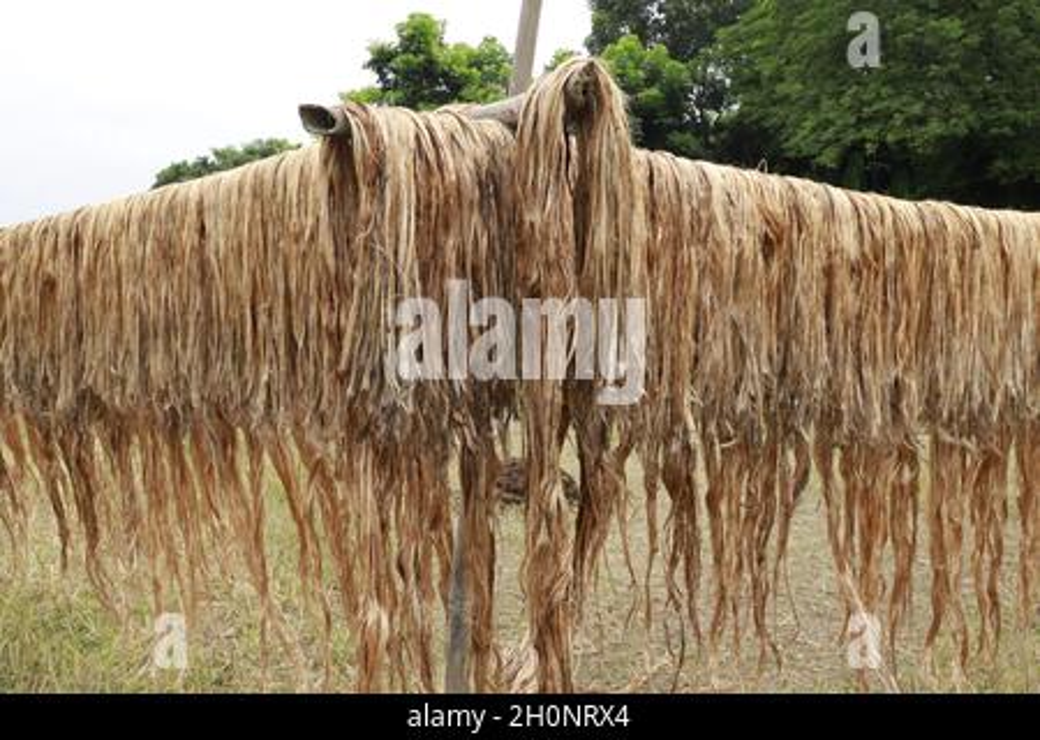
- distance camera to the bundle of jute fibre located at [567, 274]: 10.6 feet
- 3D dist the bundle of jute fibre located at [567, 274] to the point at [694, 216]: 1.5 feet
- Distance (the point at [419, 523], the wooden post located at [458, 611]): 1.8 feet
- camera depth of the point at [602, 484]: 11.1 feet
- farther target (the point at [419, 523], the point at [941, 424]): The point at [941, 424]
- depth to the wooden post located at [458, 611]: 12.4 feet
- distance from camera to the point at [694, 216]: 11.5 feet
